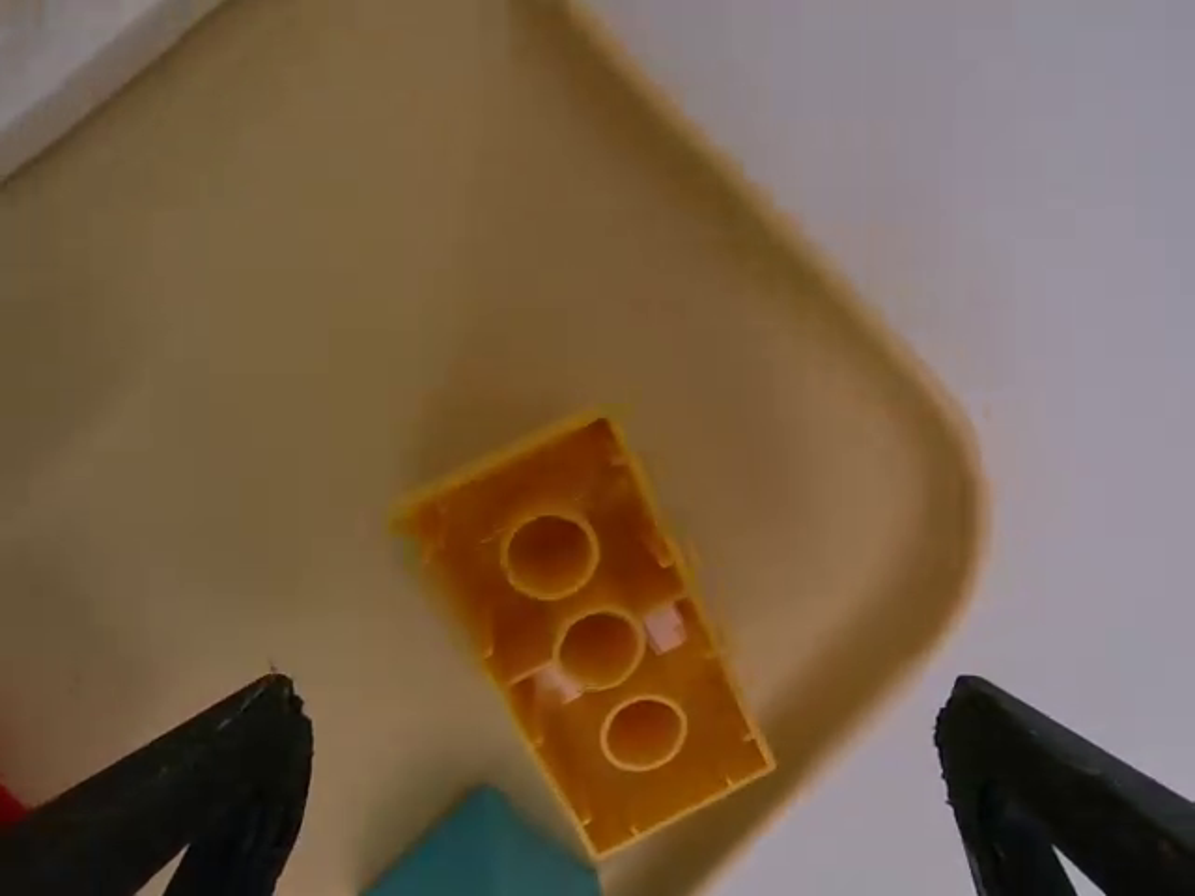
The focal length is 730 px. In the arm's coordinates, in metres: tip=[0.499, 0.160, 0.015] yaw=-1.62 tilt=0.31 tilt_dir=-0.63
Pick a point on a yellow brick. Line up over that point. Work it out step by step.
Yellow brick: pixel (602, 650)
Going straight down, the gripper lands at: (604, 680)
Offset right in the picture ≈ 0.000 m
Offset up in the picture ≈ 0.004 m
Picture right, in the arm's axes = (cos(yaw), sin(yaw)) = (cos(-1.62), sin(-1.62)) = (-0.049, -0.999)
Picture up, in the arm's axes = (-sin(yaw), cos(yaw)) = (0.999, -0.049)
Move = offset right × picture right + offset up × picture up = 0.000 × (-0.049, -0.999) + 0.004 × (0.999, -0.049) = (0.004, 0.000) m
Goal = tip + move = (0.499, 0.160) + (0.004, 0.000) = (0.503, 0.160) m
Distance to move = √(0.004² + 0.000²) = 0.004 m
Already lined up (within 0.02 m)? 0.004 < 0.02, so yes
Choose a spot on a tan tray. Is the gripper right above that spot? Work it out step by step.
Tan tray: pixel (906, 364)
Going straight down, the gripper lands at: (604, 680)
Offset right in the picture ≈ 0.054 m
Offset up in the picture ≈ 0.044 m
Picture right, in the arm's axes = (cos(yaw), sin(yaw)) = (cos(-1.62), sin(-1.62)) = (-0.049, -0.999)
Picture up, in the arm's axes = (-sin(yaw), cos(yaw)) = (0.999, -0.049)
Move = offset right × picture right + offset up × picture up = 0.054 × (-0.049, -0.999) + 0.044 × (0.999, -0.049) = (0.041, -0.056) m
Goal = tip + move = (0.499, 0.160) + (0.041, -0.056) = (0.540, 0.104) m
Distance to move = √(0.041² + (-0.056)²) = 0.069 m
Lined up (within 0.02 m)? 0.069 ≥ 0.02, so no
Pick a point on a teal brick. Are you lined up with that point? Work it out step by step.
Teal brick: pixel (482, 859)
Going straight down, the gripper lands at: (604, 680)
Offset right in the picture ≈ -0.019 m
Offset up in the picture ≈ -0.037 m
Picture right, in the arm's axes = (cos(yaw), sin(yaw)) = (cos(-1.62), sin(-1.62)) = (-0.049, -0.999)
Picture up, in the arm's axes = (-sin(yaw), cos(yaw)) = (0.999, -0.049)
Move = offset right × picture right + offset up × picture up = -0.019 × (-0.049, -0.999) + (-0.037) × (0.999, -0.049) = (-0.036, 0.021) m
Goal = tip + move = (0.499, 0.160) + (-0.036, 0.021) = (0.463, 0.181) m
Distance to move = √((-0.036)² + 0.021²) = 0.042 m
Lined up (within 0.02 m)? 0.042 ≥ 0.02, so no
